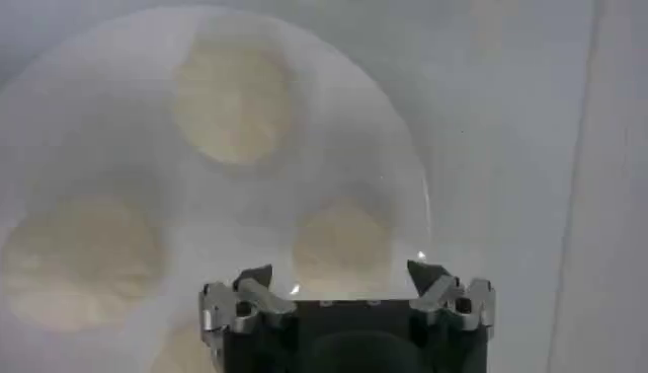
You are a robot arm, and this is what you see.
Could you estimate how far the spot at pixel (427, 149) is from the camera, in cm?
28.7 cm

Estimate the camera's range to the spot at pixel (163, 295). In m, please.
0.231 m

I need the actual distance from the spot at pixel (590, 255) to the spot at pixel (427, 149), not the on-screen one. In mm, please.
221 mm

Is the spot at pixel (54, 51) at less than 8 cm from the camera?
No

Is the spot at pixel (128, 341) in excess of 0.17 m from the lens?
Yes

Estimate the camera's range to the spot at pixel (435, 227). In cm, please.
29.2 cm

